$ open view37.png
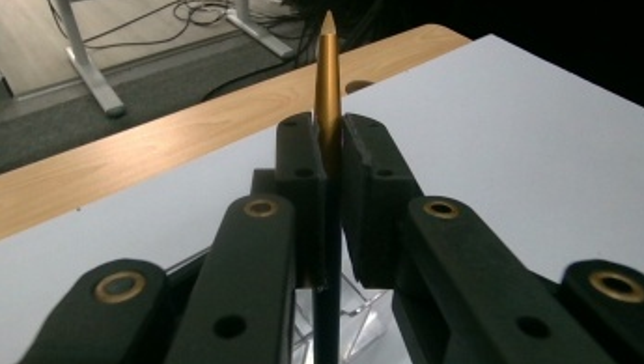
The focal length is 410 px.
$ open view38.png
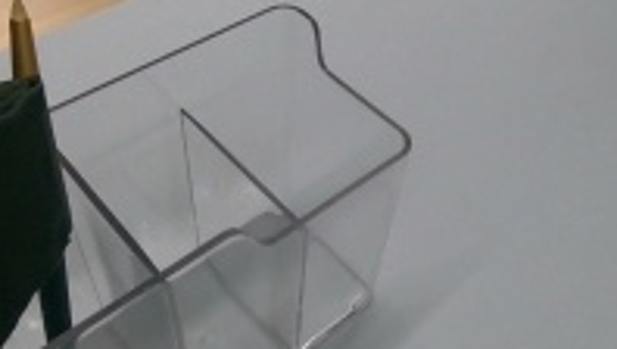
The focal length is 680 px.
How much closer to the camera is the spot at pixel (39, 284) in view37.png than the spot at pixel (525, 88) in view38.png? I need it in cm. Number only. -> 7.8
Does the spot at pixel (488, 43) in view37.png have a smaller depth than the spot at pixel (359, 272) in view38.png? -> no
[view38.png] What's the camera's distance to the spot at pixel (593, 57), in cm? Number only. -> 36.4
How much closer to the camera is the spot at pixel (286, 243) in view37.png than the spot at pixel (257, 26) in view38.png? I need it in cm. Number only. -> 13.7
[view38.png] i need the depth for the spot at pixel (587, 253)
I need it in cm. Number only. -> 27.8
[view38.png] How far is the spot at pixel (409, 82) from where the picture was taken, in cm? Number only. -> 34.4
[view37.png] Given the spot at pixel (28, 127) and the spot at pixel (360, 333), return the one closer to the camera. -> spot at pixel (360, 333)
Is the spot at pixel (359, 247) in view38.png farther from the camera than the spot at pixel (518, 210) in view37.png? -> no
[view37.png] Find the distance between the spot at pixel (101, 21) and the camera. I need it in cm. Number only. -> 188.1
